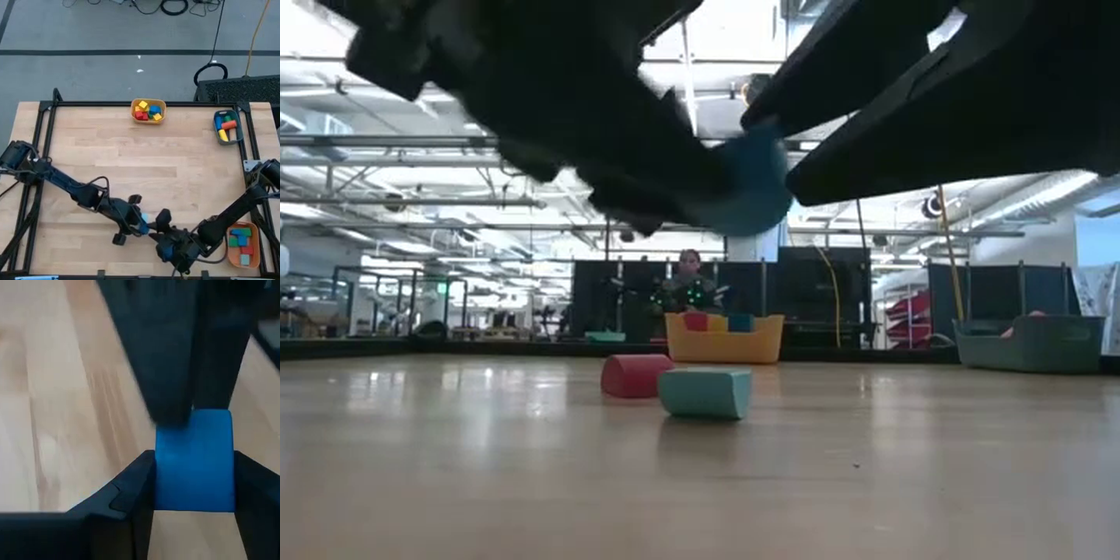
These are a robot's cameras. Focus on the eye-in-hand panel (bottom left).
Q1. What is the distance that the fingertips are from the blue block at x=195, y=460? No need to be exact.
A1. 0.02 m

